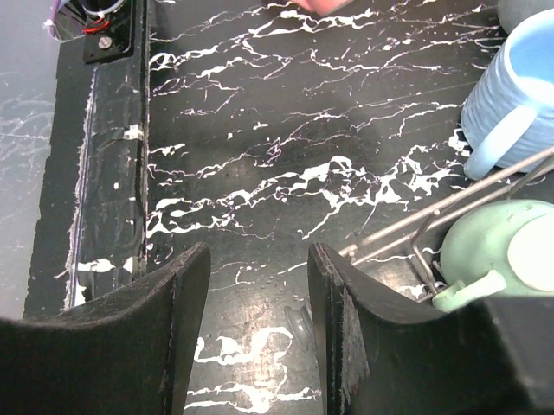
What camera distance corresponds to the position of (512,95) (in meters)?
0.243

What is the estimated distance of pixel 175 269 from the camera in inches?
4.19

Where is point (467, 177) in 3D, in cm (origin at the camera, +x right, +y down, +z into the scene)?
(17.2, -3.0, 30.5)

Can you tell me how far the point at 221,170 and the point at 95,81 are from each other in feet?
0.761

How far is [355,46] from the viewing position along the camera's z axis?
379 millimetres

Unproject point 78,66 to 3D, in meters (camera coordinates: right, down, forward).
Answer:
(-0.268, -0.195, 0.453)

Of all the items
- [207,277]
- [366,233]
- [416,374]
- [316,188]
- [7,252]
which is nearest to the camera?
[416,374]

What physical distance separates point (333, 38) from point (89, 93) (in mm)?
311

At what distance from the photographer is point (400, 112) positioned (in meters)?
0.340

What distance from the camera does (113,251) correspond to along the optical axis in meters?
0.349

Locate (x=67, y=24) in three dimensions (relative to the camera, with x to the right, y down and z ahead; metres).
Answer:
(-0.307, -0.271, 0.491)

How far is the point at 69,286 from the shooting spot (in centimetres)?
34.0

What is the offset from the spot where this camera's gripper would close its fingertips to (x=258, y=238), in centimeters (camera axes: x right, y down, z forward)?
(-1.0, 0.9, 17.3)

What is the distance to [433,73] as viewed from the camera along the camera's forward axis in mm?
348

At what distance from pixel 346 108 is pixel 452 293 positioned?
0.206 meters

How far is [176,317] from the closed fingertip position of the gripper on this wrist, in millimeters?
56

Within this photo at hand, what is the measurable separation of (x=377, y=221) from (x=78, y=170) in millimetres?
336

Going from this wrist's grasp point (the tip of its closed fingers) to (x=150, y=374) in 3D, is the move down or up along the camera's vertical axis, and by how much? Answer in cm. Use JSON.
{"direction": "down", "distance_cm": 2.1}

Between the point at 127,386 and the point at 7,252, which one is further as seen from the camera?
the point at 7,252

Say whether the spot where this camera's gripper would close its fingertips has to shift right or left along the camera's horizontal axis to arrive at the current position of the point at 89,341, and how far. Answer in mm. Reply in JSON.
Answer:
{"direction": "left", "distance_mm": 21}

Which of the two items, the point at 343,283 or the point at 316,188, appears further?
the point at 316,188

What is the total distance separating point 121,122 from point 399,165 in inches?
12.64

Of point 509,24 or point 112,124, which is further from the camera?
point 112,124

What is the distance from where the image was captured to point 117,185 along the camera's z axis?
376 mm

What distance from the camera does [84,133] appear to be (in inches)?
16.07

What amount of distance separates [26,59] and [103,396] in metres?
0.588

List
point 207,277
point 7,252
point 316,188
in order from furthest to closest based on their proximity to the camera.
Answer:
1. point 7,252
2. point 316,188
3. point 207,277
